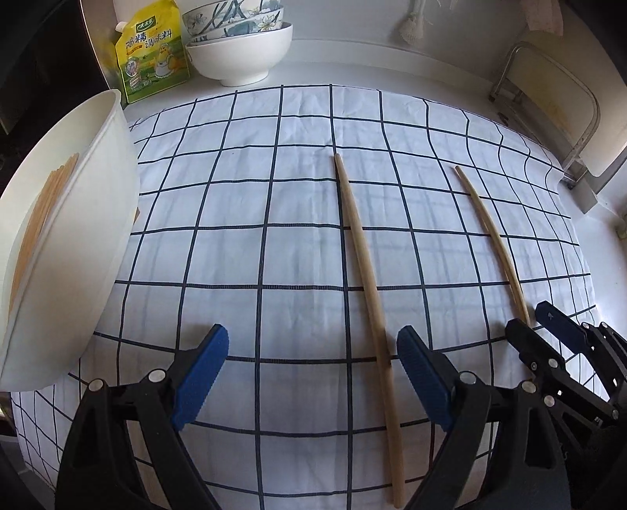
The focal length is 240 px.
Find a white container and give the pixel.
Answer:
(90, 220)

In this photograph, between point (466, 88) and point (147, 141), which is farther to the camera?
point (466, 88)

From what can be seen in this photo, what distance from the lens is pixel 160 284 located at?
0.413ft

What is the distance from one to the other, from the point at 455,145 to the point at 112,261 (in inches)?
11.75

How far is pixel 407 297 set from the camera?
128mm

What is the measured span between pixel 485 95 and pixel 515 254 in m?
0.38

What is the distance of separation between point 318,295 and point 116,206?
133mm

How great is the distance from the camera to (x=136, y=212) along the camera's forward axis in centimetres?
14.9

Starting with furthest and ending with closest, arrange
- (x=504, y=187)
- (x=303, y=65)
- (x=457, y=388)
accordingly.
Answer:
1. (x=303, y=65)
2. (x=504, y=187)
3. (x=457, y=388)

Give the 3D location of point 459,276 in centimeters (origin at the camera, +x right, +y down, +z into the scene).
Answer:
(9.4, 0.9, 13.4)

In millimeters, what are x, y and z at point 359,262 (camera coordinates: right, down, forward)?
(26, 0, 134)

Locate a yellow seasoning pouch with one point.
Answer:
(154, 51)

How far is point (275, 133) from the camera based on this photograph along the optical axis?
7.05 inches

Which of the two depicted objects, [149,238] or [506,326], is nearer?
[506,326]

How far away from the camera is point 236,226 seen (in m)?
0.14

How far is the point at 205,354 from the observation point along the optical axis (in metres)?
0.09

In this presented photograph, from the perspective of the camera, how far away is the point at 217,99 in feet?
0.62

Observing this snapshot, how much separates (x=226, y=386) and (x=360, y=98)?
0.25 m

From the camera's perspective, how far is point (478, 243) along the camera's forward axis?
0.14 m
